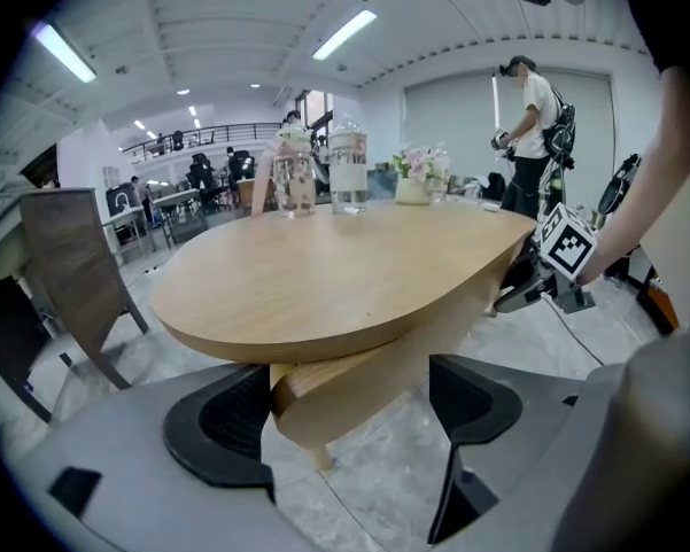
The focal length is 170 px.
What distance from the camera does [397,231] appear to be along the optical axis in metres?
0.208

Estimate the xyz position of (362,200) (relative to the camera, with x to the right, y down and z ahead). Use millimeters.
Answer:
(35, -158, 343)

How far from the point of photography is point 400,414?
376 mm

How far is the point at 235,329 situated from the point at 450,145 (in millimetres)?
3659

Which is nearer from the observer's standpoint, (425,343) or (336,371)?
(336,371)

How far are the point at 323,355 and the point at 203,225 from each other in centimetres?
350.4

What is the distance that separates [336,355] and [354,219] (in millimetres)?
247

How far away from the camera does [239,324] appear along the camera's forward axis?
0.076m

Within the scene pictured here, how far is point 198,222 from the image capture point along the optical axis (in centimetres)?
240.3

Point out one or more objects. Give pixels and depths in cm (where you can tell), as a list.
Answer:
- chair [77, 270]
- curved drawer [336, 389]: 7.7 cm

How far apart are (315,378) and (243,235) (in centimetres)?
23.6

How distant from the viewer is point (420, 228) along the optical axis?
8.57 inches

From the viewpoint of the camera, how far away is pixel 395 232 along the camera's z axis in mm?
205

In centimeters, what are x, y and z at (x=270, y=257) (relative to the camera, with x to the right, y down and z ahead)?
(-6.7, -1.6, 15.0)

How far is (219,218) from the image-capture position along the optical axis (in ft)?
8.692

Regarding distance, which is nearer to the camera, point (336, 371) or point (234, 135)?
point (336, 371)

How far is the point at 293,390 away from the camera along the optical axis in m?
0.068

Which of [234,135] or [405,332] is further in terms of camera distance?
[234,135]
